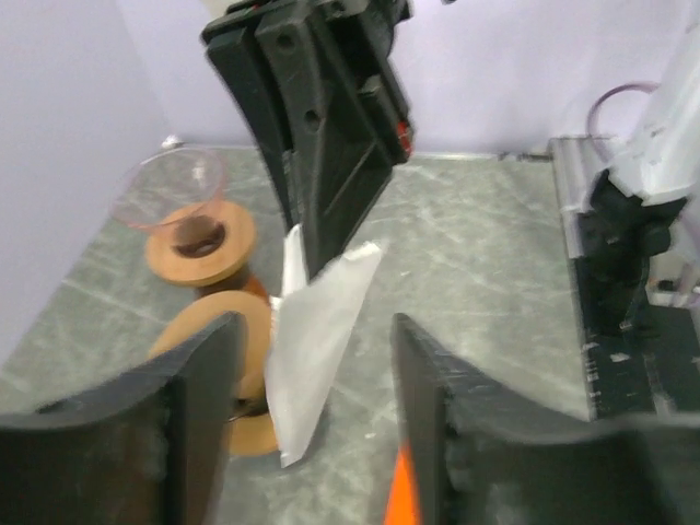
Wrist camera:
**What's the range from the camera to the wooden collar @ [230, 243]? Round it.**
~50cm

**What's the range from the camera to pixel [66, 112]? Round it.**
~67cm

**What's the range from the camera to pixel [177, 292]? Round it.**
~65cm

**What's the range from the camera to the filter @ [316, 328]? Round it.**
~21cm

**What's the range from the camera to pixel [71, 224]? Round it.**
~70cm

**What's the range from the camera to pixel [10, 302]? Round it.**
~61cm

